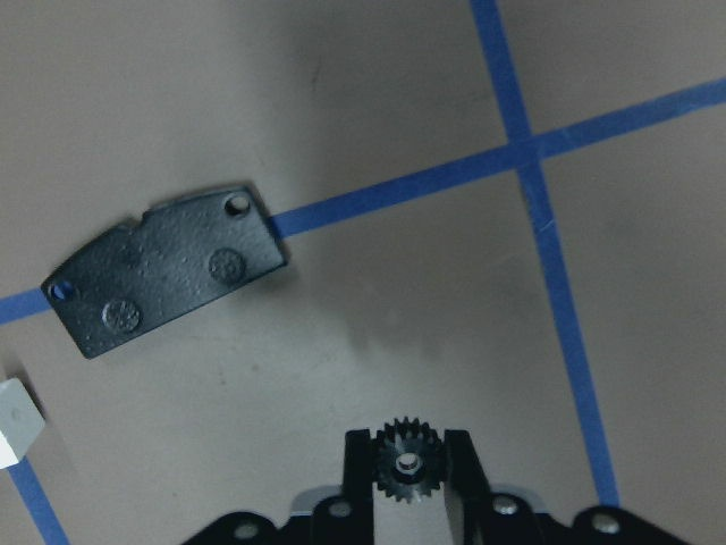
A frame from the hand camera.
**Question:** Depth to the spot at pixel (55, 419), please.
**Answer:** Roughly 22.1 centimetres.

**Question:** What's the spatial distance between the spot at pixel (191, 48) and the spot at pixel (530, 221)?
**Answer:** Roughly 14.8 centimetres.

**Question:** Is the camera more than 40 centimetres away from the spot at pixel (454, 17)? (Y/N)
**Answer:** N.

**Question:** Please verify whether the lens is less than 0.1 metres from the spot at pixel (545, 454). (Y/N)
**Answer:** N.

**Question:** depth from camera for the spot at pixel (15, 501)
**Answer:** Roughly 22.6 centimetres.

